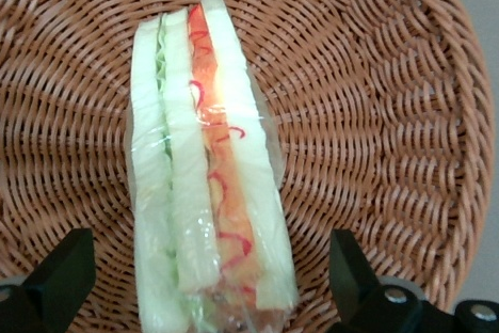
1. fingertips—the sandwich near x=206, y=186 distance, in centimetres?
3.9 cm.
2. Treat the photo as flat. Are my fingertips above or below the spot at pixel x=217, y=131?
Below.
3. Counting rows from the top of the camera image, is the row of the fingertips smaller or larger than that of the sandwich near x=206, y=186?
Larger.
